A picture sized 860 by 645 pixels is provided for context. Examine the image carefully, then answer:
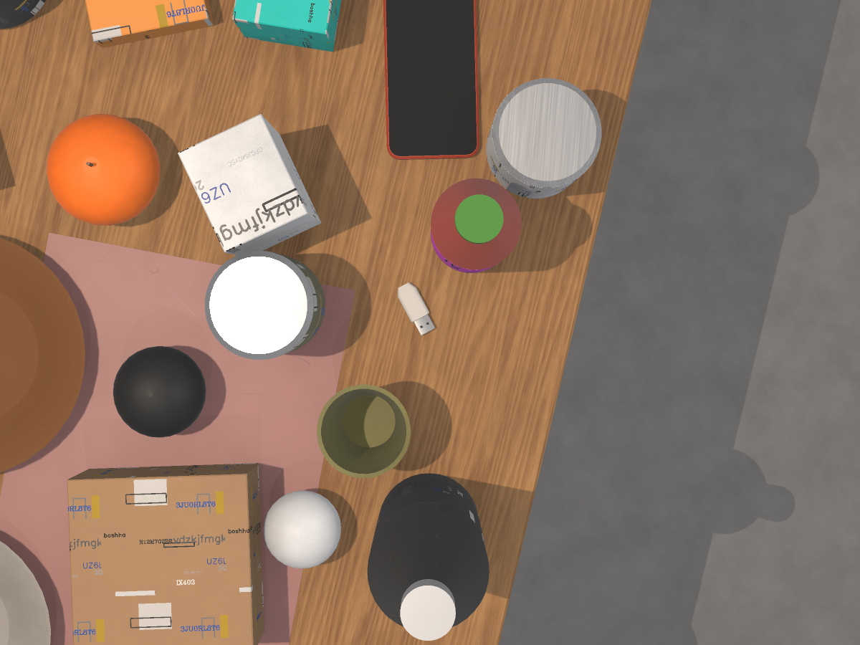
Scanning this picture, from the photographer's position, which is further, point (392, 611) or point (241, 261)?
point (241, 261)

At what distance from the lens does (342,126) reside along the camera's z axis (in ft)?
3.431

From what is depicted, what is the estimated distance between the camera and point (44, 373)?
104.1cm

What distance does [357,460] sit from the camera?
1.001 m

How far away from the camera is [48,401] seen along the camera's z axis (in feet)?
3.398

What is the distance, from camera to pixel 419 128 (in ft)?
3.404

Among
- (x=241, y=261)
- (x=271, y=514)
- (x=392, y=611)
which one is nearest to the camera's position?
(x=392, y=611)

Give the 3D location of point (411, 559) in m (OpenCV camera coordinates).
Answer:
(-0.011, 0.140, 0.820)

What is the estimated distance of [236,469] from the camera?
1010 mm

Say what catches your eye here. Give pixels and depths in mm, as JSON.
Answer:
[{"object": "ball", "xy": [302, 529], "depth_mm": 994}, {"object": "USB stick", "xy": [415, 307], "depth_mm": 1041}]

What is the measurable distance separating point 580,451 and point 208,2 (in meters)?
1.070

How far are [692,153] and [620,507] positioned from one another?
0.506 metres

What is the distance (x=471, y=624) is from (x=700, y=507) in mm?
965

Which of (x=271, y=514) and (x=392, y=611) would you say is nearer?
(x=392, y=611)

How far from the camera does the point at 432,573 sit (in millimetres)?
783

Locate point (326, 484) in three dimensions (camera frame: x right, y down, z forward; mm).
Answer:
(-78, 122, 1050)

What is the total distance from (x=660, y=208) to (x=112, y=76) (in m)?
1.060

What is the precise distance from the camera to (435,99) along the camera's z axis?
103.7cm
